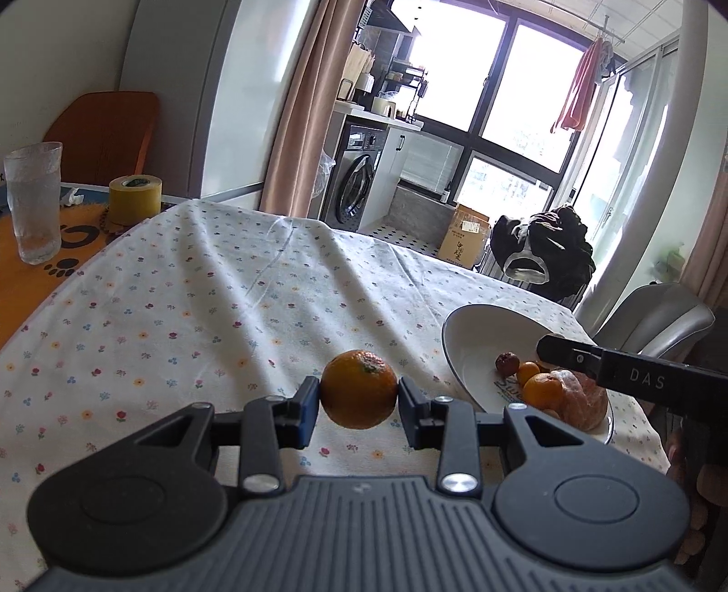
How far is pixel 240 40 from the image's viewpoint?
0.666m

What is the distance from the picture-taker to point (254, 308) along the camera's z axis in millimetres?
306

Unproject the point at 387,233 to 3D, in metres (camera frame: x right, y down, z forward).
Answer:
(0.224, -0.570, 2.698)

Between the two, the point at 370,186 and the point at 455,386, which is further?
the point at 370,186

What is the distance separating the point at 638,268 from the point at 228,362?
1.450 m

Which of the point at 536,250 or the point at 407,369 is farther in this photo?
the point at 536,250

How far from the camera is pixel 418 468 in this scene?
21.4cm

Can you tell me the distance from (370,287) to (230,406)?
0.749 feet

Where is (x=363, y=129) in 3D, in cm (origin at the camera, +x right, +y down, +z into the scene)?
(1.7, -93.3, 163.5)

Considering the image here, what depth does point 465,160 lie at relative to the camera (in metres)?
2.543

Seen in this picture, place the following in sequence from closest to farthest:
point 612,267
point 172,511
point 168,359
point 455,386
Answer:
1. point 172,511
2. point 168,359
3. point 455,386
4. point 612,267

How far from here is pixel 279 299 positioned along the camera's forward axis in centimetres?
33.1

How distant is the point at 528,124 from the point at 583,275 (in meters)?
1.822

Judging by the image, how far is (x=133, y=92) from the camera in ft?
2.380

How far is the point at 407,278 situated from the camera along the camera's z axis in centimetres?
45.5

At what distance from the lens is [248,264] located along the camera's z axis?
36.7cm

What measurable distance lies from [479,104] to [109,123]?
2587mm

